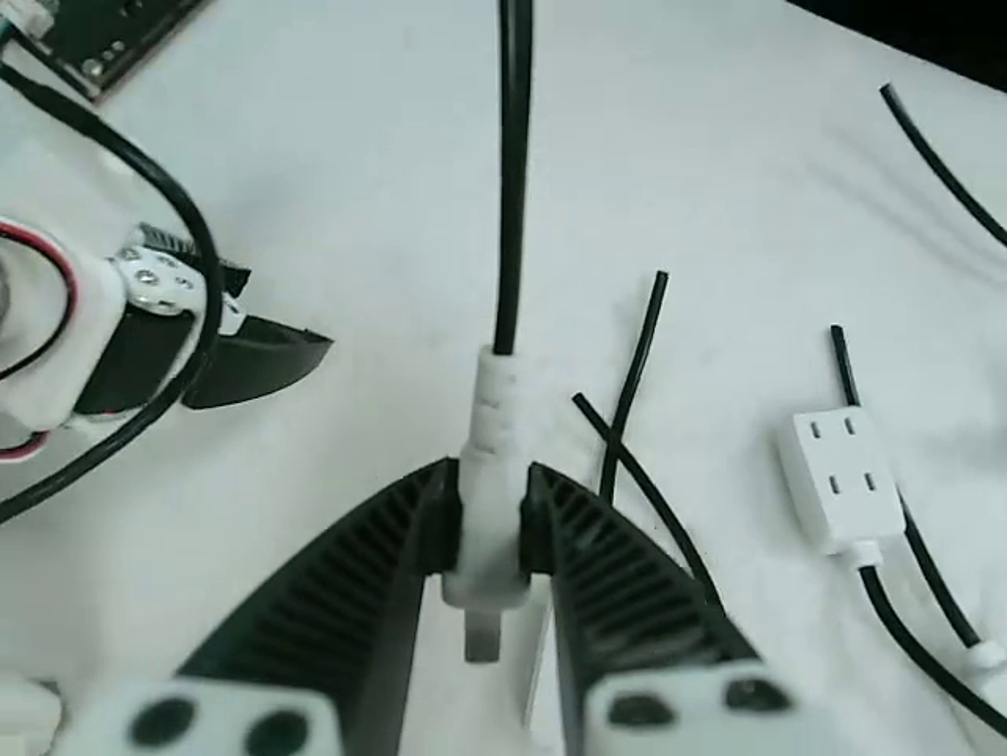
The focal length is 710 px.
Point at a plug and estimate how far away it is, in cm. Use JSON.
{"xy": [841, 481], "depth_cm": 24.6}
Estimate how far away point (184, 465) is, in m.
0.27
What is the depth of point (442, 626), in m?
0.23
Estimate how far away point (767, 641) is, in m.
0.23
